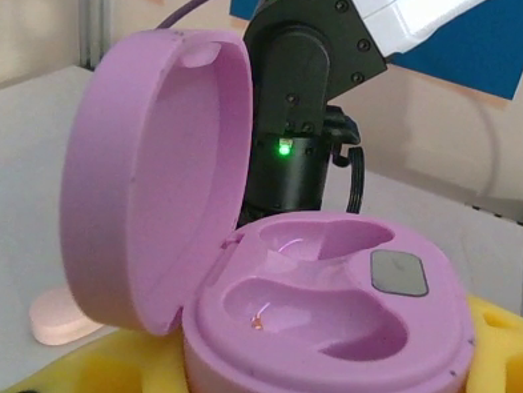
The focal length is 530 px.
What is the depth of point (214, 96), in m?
0.096
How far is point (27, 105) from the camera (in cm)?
68.5
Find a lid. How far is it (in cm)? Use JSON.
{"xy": [155, 171], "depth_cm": 7.6}
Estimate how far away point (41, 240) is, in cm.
47.5
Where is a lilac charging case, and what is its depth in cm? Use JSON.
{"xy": [326, 323], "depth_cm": 7.3}
